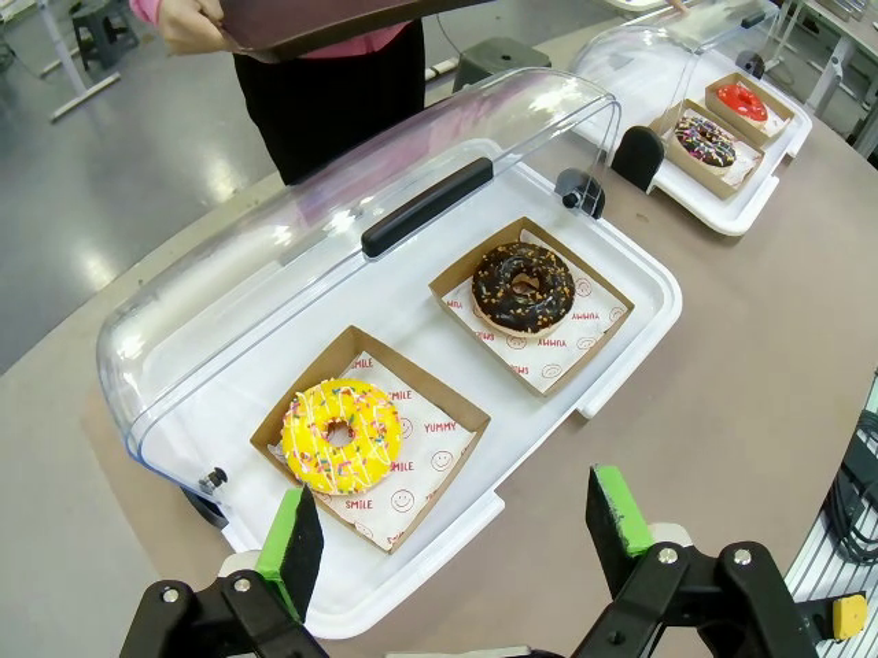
<question>From the camera's viewpoint, should the chocolate donut near [523, 281] be moved left or right to close the sideways gap to the yellow donut near [336, 472]?</question>
<answer>left</answer>
<question>Numbering the items starting from the image's left edge, which gets number 1, the yellow donut near [336, 472] or the chocolate donut near [523, 281]?</question>
<answer>the yellow donut</answer>
